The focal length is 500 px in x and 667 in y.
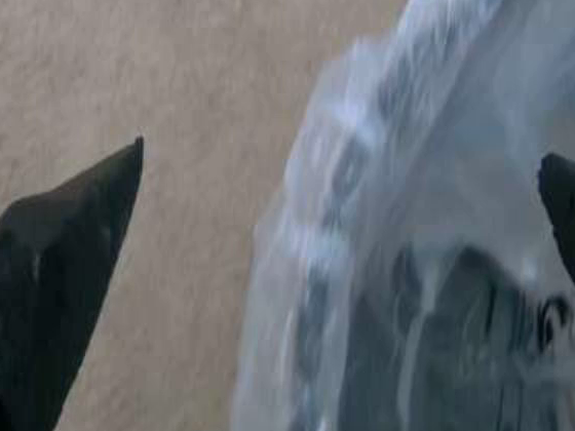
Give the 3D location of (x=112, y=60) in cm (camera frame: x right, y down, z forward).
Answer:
(-15.1, -10.2, 43.8)

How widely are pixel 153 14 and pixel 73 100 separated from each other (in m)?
0.089

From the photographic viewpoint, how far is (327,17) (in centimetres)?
45.8

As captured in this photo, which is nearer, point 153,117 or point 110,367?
point 110,367

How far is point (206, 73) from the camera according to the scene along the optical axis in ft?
1.441

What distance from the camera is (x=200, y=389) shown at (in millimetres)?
393

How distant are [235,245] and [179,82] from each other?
0.119 meters

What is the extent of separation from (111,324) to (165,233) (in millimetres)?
65

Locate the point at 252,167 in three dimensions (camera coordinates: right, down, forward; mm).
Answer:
(-29, -31, 425)

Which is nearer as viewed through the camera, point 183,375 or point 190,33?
point 183,375

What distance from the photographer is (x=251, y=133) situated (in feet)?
1.412

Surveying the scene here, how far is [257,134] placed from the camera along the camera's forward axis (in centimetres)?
43.0

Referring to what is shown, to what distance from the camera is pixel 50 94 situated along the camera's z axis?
0.429 metres

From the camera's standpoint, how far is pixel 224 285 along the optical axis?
1.333 ft

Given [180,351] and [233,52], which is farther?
[233,52]

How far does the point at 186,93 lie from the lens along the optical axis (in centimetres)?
43.5

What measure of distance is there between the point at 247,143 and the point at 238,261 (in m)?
0.076

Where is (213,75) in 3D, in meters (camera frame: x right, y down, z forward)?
(-0.064, -0.092, 0.439)

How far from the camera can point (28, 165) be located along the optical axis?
16.37 inches

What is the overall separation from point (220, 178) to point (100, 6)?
0.164 m
